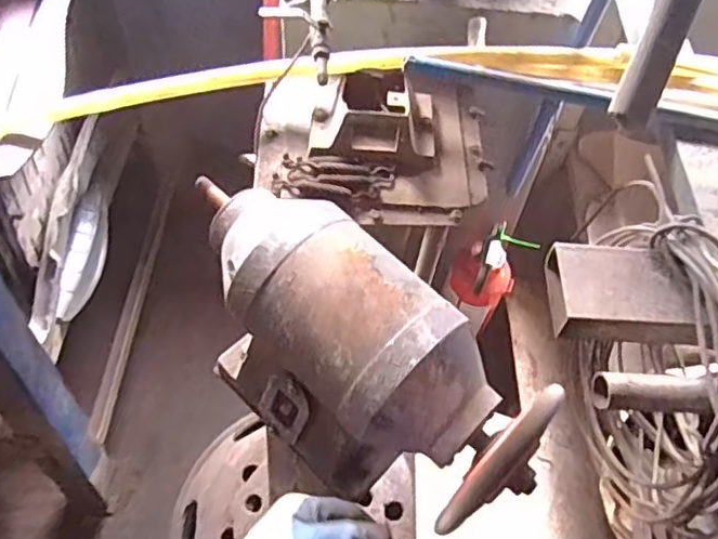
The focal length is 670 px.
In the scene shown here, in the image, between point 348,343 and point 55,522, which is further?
point 55,522

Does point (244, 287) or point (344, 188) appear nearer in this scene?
point (244, 287)

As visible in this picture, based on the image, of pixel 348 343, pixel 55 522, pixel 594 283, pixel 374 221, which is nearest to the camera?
pixel 348 343

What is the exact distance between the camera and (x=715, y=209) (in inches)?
35.40

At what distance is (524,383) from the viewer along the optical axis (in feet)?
5.053

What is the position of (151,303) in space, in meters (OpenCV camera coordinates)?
(-0.484, 0.077, 1.588)

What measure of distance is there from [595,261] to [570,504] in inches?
33.89

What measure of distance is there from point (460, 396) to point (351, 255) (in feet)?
0.428

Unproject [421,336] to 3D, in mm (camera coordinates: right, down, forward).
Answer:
(45, 46, 475)

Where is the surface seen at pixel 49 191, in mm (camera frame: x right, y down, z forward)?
(-584, -151, 1279)

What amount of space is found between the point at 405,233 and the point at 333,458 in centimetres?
90.3

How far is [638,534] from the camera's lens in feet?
3.453

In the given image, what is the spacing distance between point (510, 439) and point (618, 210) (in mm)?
1268

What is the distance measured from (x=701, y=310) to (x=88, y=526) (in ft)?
4.195

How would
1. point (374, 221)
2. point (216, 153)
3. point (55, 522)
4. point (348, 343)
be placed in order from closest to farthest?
point (348, 343), point (374, 221), point (55, 522), point (216, 153)

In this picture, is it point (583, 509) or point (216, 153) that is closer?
point (583, 509)

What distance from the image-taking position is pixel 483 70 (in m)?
1.003

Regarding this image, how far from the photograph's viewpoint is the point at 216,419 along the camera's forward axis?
1.512 metres

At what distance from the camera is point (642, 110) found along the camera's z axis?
570 millimetres

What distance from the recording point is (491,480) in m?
0.455

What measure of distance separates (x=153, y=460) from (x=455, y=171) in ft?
3.170

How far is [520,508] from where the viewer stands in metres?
1.419

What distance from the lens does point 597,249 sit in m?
0.769
